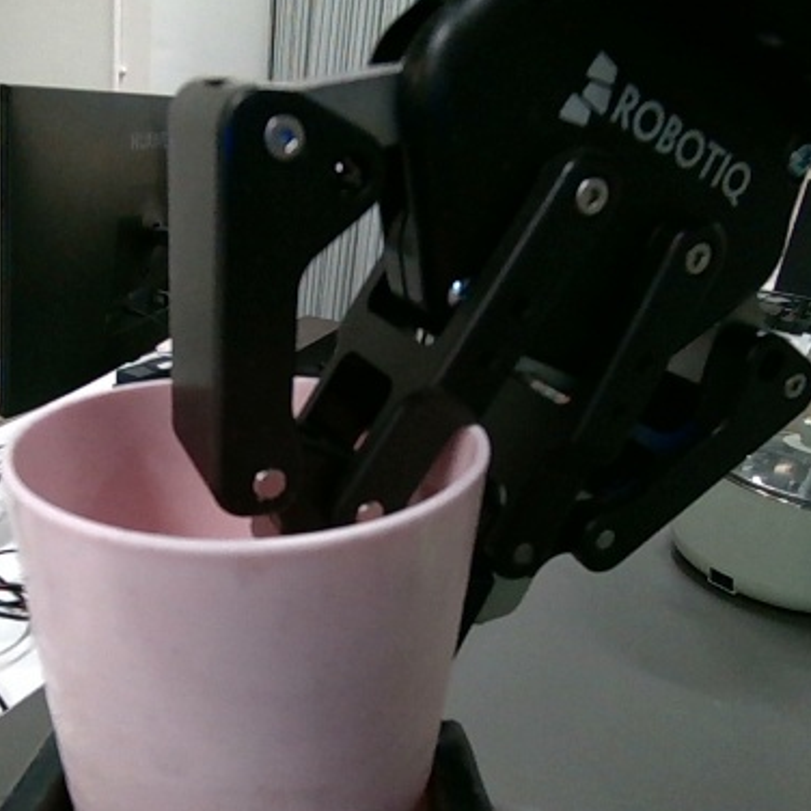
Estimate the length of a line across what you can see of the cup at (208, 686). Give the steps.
Real span ≈ 5.4 cm
Endpoints: (42, 661), (438, 721)
Span in the image = √((438 - 42)² + (721 - 661)²) = 401 px
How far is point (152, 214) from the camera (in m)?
1.008
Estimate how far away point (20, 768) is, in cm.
60.9
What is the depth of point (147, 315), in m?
1.055
